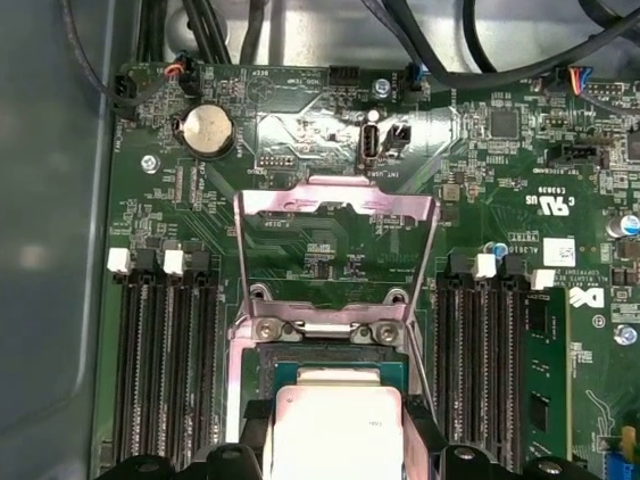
Now determine: point <554, 15> or point <244, 386>, which is farther from the camera? Answer: point <554, 15>
If I'm looking through this camera, how far away is point <355, 159>, in millimetres? Number only. Answer: 186
How much distance separates the camera from point <260, 88>, in millimetres? Number only. Answer: 187
How far away does point <114, 23> sit from the point where this was shot, in millimetres? Number only. Answer: 182
How far off is point <98, 338> from whoever took this picture, in millimetres? Number only. Answer: 175
What is the depth value of point <437, 356>, in millimetres? Number only. Answer: 178
